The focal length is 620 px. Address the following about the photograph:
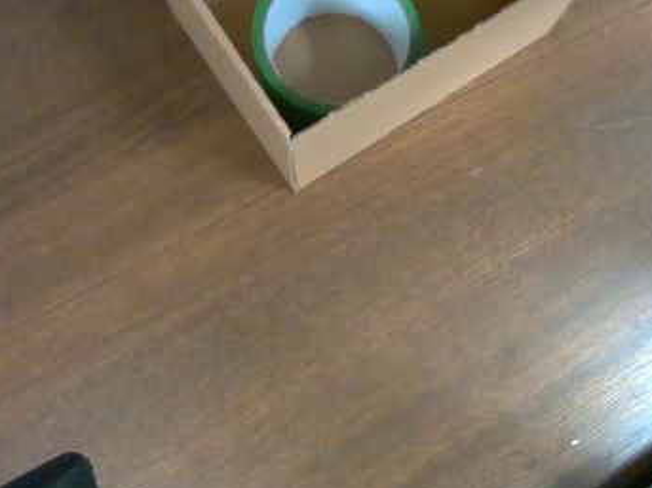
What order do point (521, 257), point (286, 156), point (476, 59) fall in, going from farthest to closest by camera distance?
point (521, 257) > point (476, 59) > point (286, 156)

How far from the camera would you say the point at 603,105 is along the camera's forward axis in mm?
380

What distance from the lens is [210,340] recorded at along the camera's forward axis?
1.176ft

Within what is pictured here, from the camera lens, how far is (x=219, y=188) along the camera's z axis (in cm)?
37.1

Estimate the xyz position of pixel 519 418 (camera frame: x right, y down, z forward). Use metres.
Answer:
(0.115, 0.104, 0.352)

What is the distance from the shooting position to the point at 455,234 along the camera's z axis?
36.8 centimetres

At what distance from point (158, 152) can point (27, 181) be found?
0.239ft

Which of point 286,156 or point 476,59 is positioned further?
point 476,59

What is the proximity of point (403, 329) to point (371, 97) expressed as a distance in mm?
139

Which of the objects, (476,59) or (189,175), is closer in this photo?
(476,59)

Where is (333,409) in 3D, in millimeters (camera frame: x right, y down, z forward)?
(5, 95, 353)

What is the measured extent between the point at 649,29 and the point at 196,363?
0.36 meters

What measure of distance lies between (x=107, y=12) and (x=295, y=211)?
16.2cm

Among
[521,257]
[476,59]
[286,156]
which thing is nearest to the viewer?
[286,156]

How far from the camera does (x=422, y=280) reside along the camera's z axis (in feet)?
1.19

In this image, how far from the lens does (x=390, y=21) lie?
36.8 centimetres

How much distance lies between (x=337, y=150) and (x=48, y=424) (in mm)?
216

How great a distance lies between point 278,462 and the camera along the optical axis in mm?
349

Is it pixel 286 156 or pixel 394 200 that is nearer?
pixel 286 156

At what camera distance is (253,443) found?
13.79 inches

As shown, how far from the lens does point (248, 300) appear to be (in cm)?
36.2

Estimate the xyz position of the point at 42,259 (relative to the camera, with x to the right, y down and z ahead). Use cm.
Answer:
(-15.5, 0.9, 36.5)

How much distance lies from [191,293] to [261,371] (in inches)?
2.34
